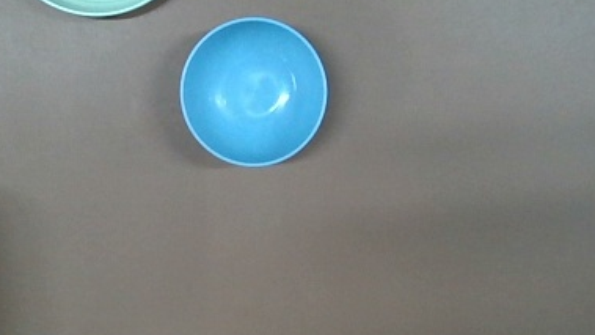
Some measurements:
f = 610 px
Input: How wide should I open the fingers to get around the blue bowl @ column 255, row 77?
1: 13.5 centimeters 2: 24.6 centimeters
Output: 1
Input: If I'm looking through this camera, how far away is the blue bowl @ column 255, row 77?
1: 59.1 centimeters 2: 155.1 centimeters 3: 251.3 centimeters 4: 95.7 centimeters
Output: 1
